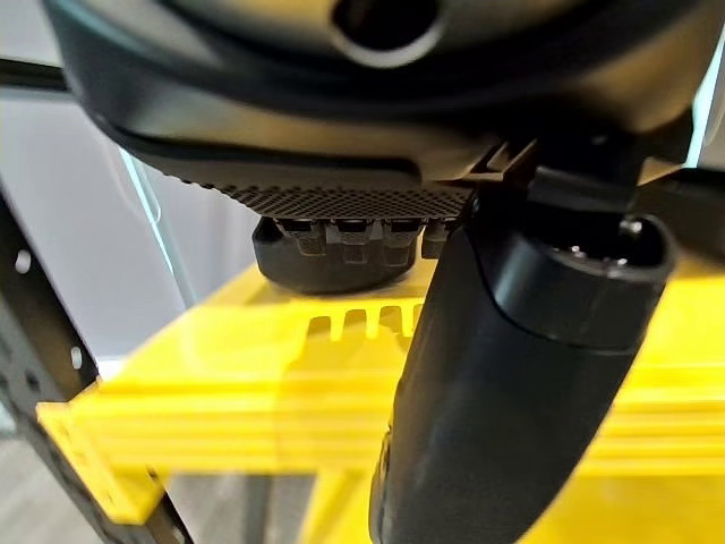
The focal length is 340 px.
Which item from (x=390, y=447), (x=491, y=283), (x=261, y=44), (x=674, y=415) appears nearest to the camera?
(x=261, y=44)

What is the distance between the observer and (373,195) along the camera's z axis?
78 millimetres

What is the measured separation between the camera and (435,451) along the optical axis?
8.3 cm

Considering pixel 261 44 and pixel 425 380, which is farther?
pixel 425 380

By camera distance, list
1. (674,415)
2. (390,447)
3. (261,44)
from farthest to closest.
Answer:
(674,415) → (390,447) → (261,44)

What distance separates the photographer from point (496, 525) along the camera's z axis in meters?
0.087

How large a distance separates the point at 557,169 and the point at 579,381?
4.0 cm

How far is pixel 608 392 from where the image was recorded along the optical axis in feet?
0.221

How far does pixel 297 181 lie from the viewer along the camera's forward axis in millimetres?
71

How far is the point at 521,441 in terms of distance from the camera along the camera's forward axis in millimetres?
74

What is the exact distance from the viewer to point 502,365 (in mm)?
69

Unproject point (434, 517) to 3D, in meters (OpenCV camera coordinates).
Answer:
(0.015, 0.060, 0.091)

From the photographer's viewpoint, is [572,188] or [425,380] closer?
[572,188]

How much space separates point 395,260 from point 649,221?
11.3cm

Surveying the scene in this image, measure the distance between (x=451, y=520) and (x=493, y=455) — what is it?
27mm

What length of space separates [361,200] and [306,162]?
0.066 ft

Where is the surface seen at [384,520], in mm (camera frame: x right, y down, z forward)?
(2, 69, 102)

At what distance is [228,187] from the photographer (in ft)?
0.250

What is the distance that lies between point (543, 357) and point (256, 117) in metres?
0.065

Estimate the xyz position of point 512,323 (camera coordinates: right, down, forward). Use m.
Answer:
(0.025, 0.007, 0.065)

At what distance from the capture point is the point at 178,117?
0.052 metres

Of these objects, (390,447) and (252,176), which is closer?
(252,176)
